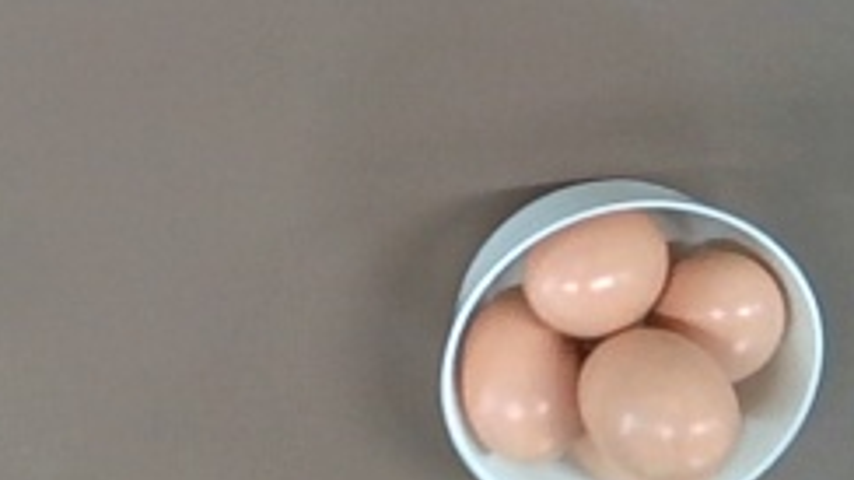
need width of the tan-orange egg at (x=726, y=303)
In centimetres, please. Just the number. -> 3.9
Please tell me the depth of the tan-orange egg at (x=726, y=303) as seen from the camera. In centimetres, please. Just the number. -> 42.1
